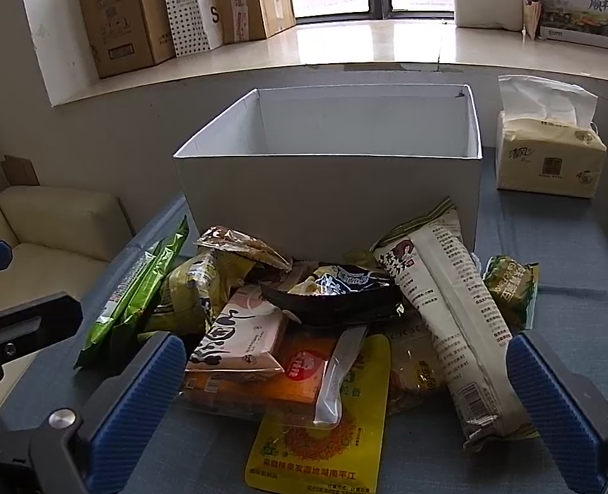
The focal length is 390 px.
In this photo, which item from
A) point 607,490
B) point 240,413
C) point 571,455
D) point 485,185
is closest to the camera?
point 607,490

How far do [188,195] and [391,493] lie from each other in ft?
1.069

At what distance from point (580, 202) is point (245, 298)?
0.404 meters

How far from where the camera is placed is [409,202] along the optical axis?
1.053 feet

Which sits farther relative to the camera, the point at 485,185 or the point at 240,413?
the point at 485,185

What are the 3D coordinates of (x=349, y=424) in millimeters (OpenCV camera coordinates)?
(28, 119, 239)

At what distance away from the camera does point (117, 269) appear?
0.437 metres

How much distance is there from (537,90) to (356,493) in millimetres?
458

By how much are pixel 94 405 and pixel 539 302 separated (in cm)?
33.7

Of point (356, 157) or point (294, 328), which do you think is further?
point (356, 157)

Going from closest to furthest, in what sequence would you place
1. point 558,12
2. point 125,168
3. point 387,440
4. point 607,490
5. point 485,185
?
point 607,490 < point 387,440 < point 485,185 < point 558,12 < point 125,168

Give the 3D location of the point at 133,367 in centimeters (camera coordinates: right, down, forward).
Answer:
(-4.5, 3.2, 9.2)

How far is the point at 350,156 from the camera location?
308 millimetres

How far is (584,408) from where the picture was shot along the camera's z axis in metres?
0.064

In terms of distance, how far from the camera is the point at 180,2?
784mm

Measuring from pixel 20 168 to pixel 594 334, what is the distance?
147.0cm

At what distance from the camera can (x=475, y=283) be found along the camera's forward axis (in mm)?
242

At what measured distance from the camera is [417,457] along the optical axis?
22.3cm

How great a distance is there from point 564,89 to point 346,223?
312 mm

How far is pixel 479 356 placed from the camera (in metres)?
0.215

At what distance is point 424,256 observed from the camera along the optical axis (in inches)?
10.56

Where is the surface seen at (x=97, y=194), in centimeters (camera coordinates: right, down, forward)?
(-54.3, -12.9, 90.6)

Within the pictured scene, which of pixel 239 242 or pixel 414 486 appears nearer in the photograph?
pixel 414 486
